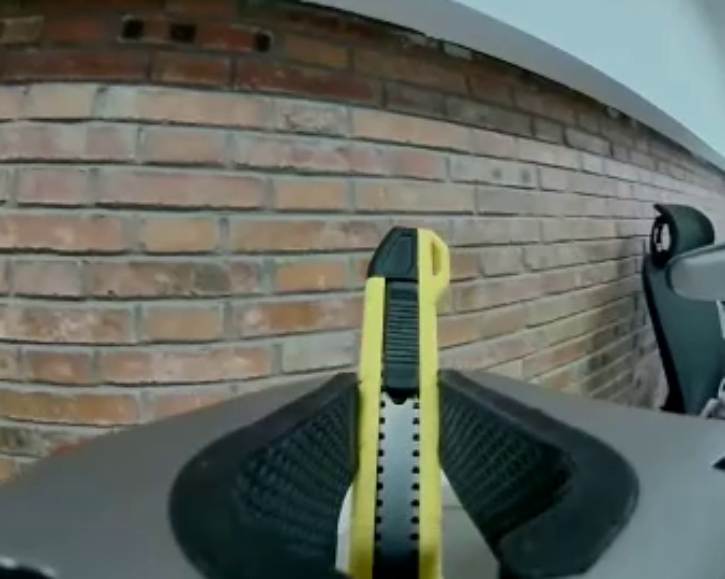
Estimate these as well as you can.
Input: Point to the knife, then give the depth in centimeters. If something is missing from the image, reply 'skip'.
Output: [401, 444], 11.0 centimeters
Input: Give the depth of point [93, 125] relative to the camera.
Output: 32.3 centimeters
